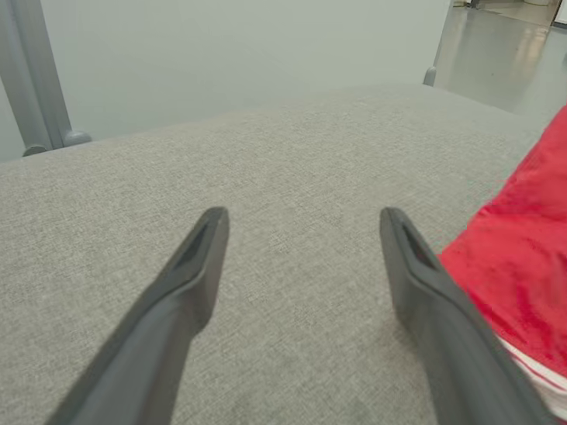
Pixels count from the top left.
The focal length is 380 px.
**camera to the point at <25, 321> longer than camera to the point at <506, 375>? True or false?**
true

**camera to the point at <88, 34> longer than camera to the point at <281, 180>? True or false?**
true

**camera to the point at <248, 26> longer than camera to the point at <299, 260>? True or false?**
true

